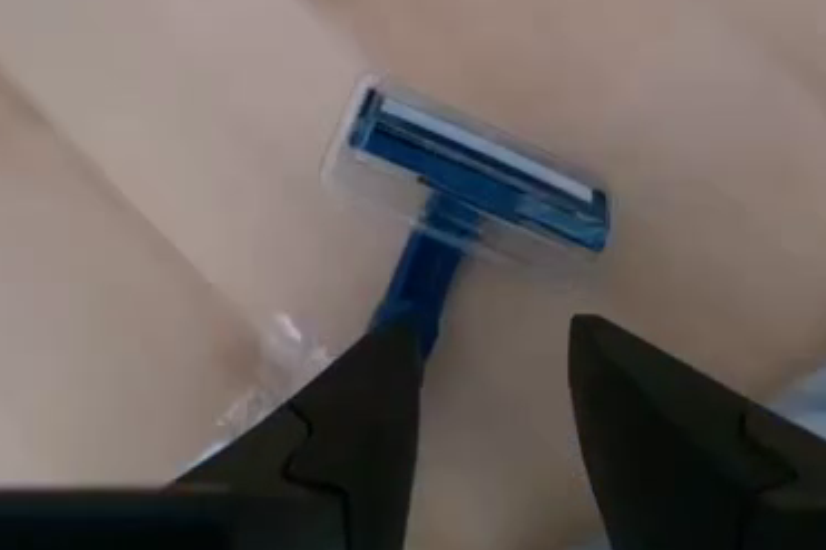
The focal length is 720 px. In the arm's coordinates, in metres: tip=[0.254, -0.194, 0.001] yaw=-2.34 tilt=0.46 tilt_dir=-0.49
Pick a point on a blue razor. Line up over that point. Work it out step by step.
Blue razor: pixel (475, 190)
Going straight down, the gripper lands at: (499, 349)
Offset right in the image ≈ -0.004 m
Offset up in the image ≈ 0.026 m
Image right, in the arm's axes = (cos(yaw), sin(yaw)) = (cos(-2.34), sin(-2.34)) = (-0.696, -0.718)
Image up, in the arm's axes = (-sin(yaw), cos(yaw)) = (0.718, -0.696)
Move = offset right × image right + offset up × image up = -0.004 × (-0.696, -0.718) + 0.026 × (0.718, -0.696) = (0.021, -0.015) m
Goal = tip + move = (0.254, -0.194) + (0.021, -0.015) = (0.275, -0.209) m
Distance to move = √(0.021² + (-0.015)²) = 0.026 m
Lined up to begin with (within 0.02 m)? 0.026 ≥ 0.02, so no
